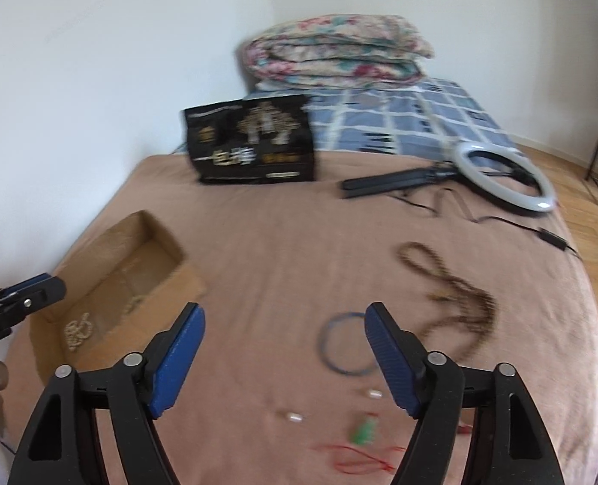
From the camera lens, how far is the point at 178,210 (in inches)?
17.25

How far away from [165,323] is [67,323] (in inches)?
7.73

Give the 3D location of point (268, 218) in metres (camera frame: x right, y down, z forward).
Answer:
(-0.045, -0.035, 0.395)

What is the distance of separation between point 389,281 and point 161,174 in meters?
0.54

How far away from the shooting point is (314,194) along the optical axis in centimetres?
42.7

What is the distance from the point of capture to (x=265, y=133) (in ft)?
1.34

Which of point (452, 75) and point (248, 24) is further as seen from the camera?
point (452, 75)

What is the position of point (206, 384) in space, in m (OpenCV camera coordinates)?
(-0.092, 0.146, 0.230)

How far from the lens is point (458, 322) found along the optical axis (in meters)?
0.24

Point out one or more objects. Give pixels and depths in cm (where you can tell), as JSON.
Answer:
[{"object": "bangle", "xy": [344, 348]}, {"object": "green pendant", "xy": [362, 429], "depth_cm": 18.8}, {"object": "wooden floor", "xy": [590, 191]}, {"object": "ring light", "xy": [505, 174]}, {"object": "bead necklace", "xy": [455, 294]}]

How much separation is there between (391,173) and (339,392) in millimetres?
341

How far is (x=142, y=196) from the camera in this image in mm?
490

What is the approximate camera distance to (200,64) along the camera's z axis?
706 millimetres

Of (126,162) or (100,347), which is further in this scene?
(126,162)

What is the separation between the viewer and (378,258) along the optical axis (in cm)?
32.2

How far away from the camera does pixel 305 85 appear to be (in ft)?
3.08

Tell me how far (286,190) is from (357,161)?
0.499 feet

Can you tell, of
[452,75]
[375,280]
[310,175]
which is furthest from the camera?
[452,75]
